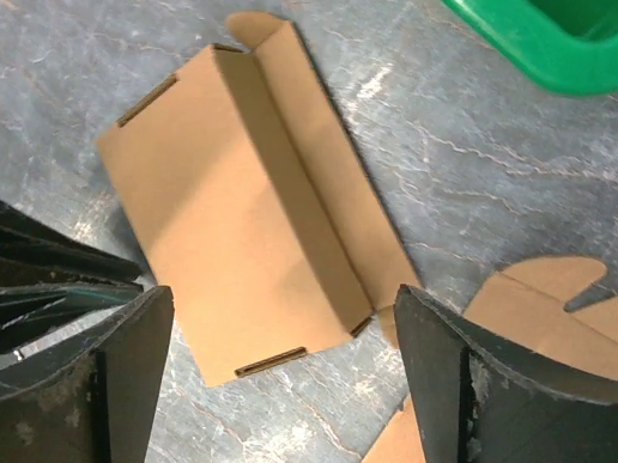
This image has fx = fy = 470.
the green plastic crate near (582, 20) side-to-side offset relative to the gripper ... Right 102 mm.
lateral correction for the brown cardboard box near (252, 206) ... Left.
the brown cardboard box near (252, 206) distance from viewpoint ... 190 mm.
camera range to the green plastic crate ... 155 mm.
